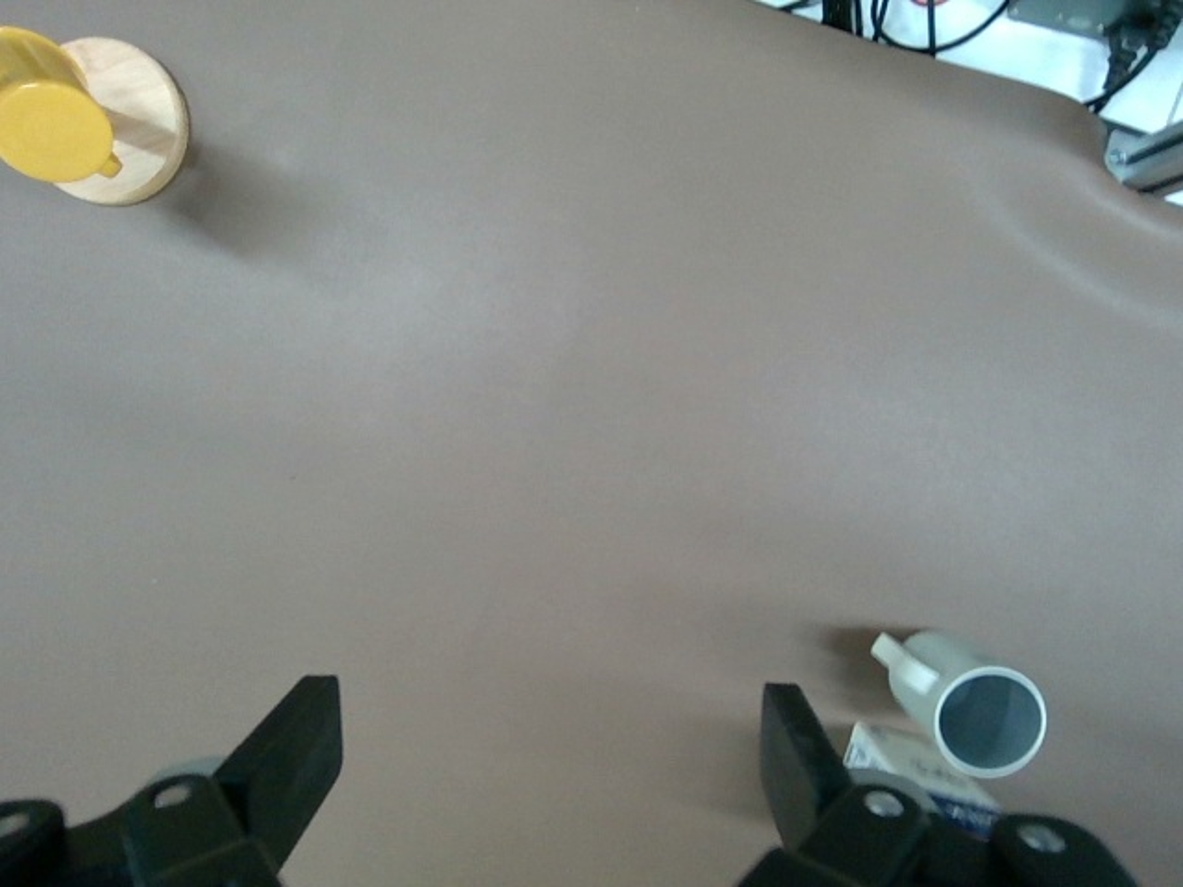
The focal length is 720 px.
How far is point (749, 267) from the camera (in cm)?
59.7
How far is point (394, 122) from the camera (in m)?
0.589
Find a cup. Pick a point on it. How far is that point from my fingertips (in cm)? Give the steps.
Where the fingertips would meet: pixel (552, 722), depth ≈ 16.4 cm
Cup: pixel (984, 712), depth ≈ 56.4 cm
Ahead = object depth − fingertip depth = 56.4 − 16.4 = 40.0 cm
Right of the fingertips ≈ 31.7 cm
Down from the fingertips ≈ 14.5 cm
Total distance = √(ahead² + right² + down²) = √(40.0² + 31.7² + 14.5²) = 53.1 cm
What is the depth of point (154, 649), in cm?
62.7
